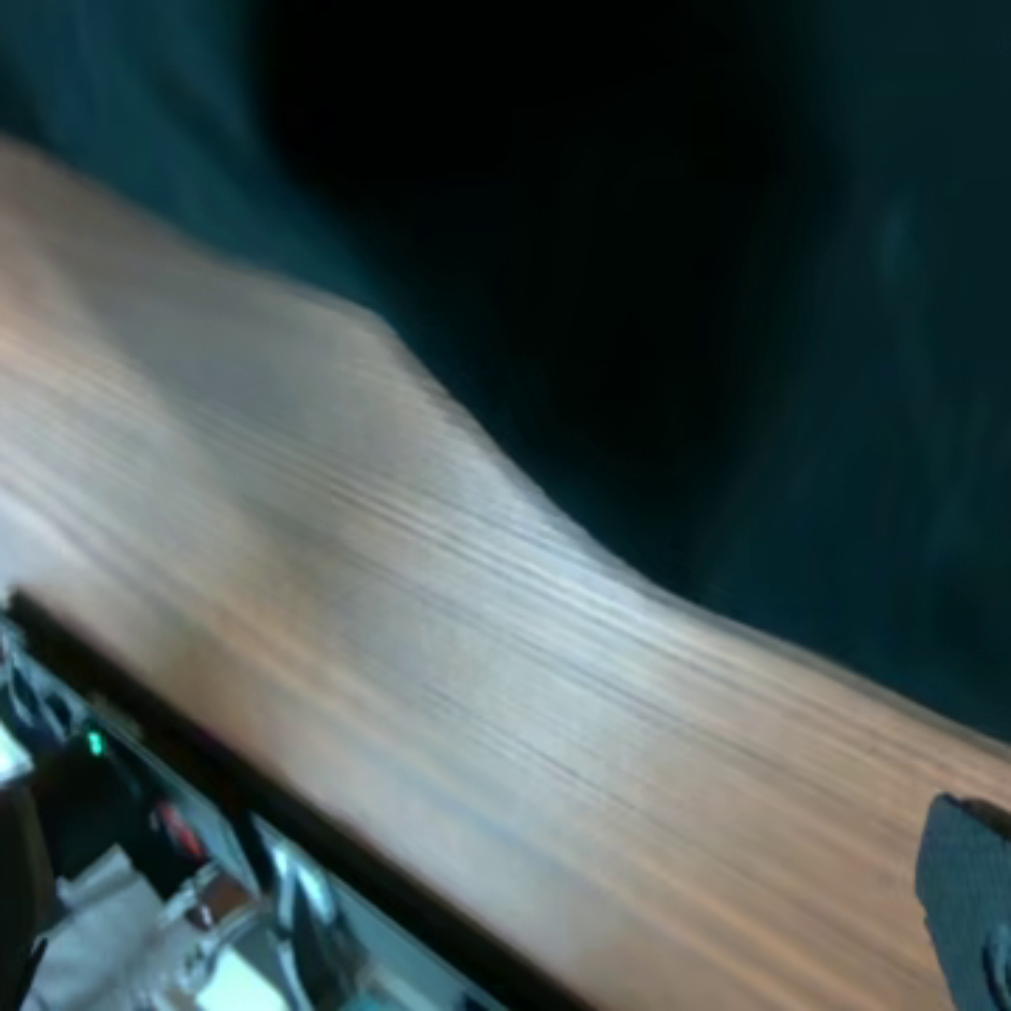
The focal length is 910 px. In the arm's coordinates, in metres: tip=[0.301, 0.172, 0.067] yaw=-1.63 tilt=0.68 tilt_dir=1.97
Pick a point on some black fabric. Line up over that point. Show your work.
Black fabric: at (874, 335)
Where the gripper would land: (800, 463)
Offset right in the picture ≈ 0.006 m
Offset up in the picture ≈ 0.024 m
Picture right, in the arm's axes = (cos(yaw), sin(yaw)) = (cos(-1.63), sin(-1.63)) = (-0.059, -0.998)
Picture up, in the arm's axes = (-sin(yaw), cos(yaw)) = (0.998, -0.059)
Move = offset right * picture right + offset up * picture up = 0.006 * (-0.059, -0.998) + 0.024 * (0.998, -0.059) = (0.024, -0.007) m
Target = tip + move = (0.301, 0.172) + (0.024, -0.007) = (0.325, 0.165) m
Distance to move = sqrt(0.024^2 + (-0.007)^2) = 0.025 m
Lined up before moving (within 0.02 m)? 0.025 >= 0.02, so no
